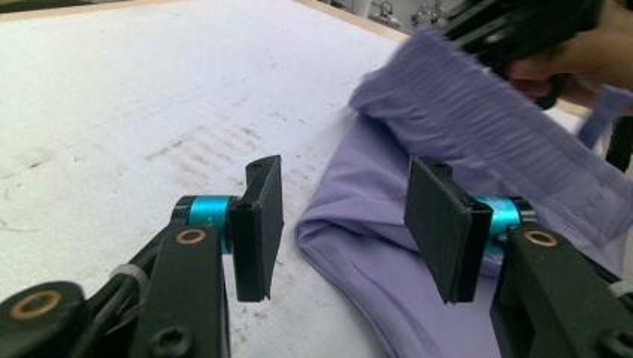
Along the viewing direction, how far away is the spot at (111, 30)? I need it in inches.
12.7 inches

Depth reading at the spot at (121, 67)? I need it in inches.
10.7 inches

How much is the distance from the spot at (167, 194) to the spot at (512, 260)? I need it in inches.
6.6 inches

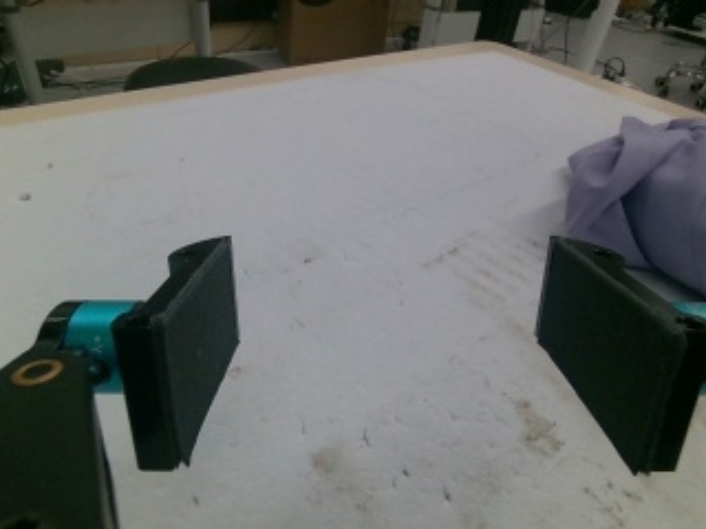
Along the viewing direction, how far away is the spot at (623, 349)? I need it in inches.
3.2 inches

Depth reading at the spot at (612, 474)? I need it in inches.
6.2 inches

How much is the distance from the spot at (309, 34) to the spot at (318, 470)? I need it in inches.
103.6 inches

